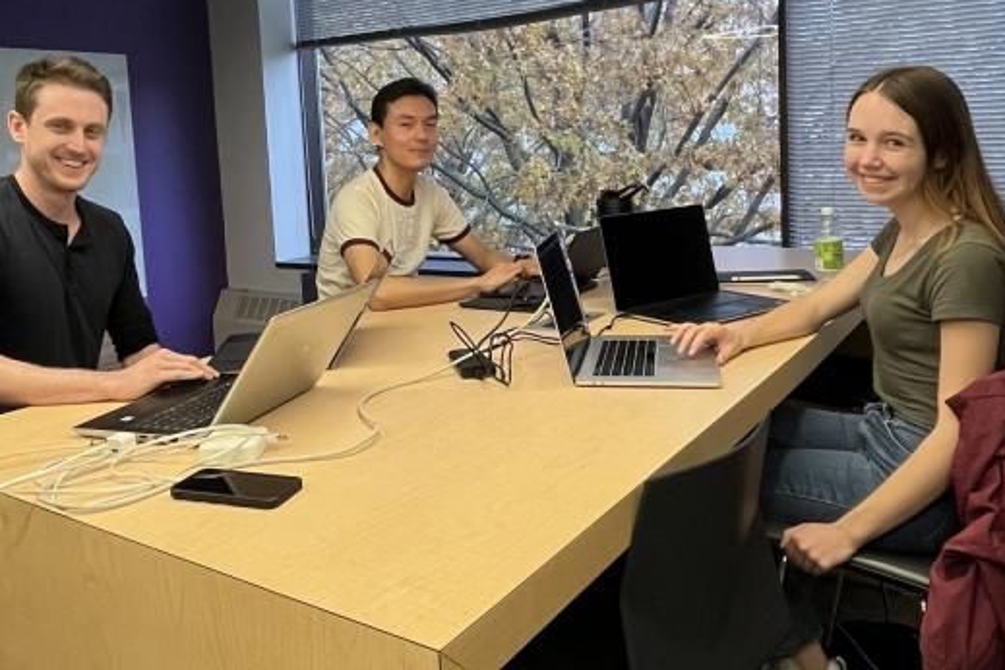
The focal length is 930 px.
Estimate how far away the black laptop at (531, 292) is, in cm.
253.1
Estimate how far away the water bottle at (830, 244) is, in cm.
265.2
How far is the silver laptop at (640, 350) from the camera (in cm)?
179.7
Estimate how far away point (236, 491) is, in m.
1.18
